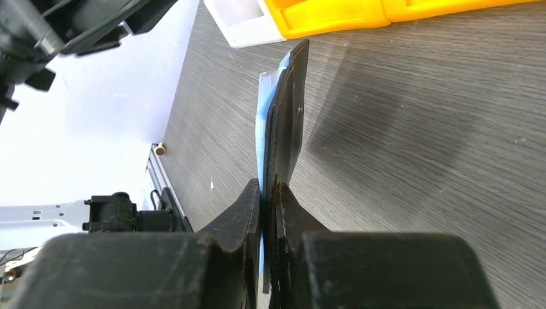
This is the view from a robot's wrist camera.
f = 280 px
Point (32, 146) has a depth from the camera of 63.0 centimetres.
Between point (395, 256) and point (156, 57), the object deeper in the scene is point (156, 57).
The estimated distance from point (446, 208) to point (415, 121) is 6.1 centimetres.
In this photo, of point (436, 200) and point (71, 139), the more distant one is point (71, 139).
The distance from the camera to point (446, 208) is 17.1 centimetres.
